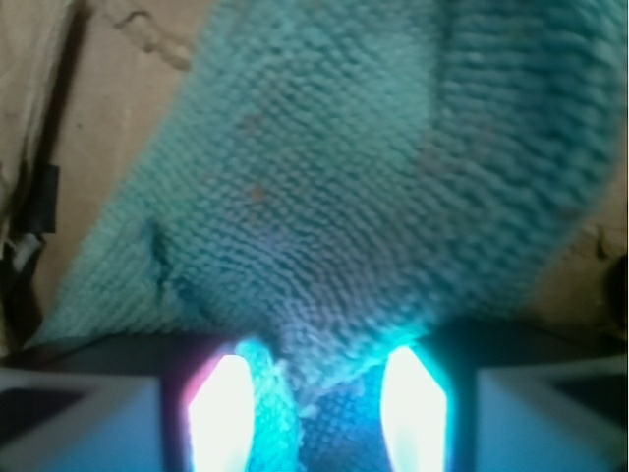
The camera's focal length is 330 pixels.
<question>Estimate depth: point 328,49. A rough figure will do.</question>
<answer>0.05 m.</answer>
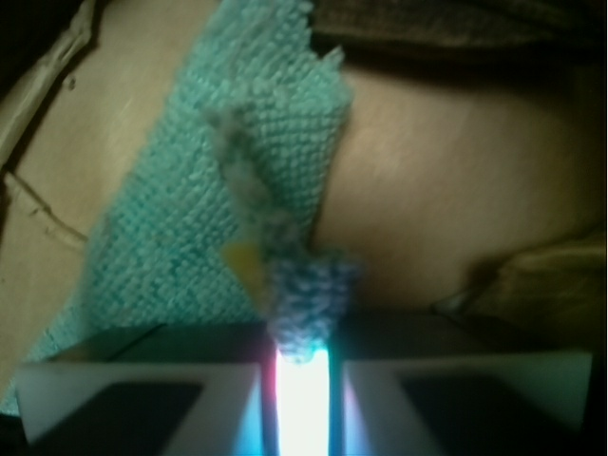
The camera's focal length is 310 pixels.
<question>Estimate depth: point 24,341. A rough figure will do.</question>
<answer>0.07 m.</answer>
